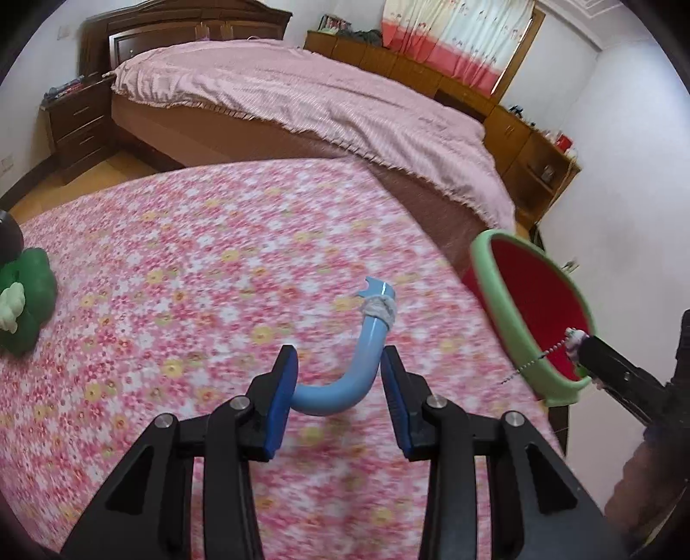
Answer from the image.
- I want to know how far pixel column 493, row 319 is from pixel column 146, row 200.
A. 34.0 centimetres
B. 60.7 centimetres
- A.
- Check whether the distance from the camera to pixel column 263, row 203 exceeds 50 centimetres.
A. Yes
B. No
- B.
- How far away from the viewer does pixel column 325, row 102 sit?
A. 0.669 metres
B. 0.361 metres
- A.
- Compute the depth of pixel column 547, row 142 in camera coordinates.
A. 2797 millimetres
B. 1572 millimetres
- B.
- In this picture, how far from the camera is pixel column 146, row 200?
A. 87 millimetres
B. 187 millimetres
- B.
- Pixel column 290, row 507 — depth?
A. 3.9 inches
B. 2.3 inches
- A.
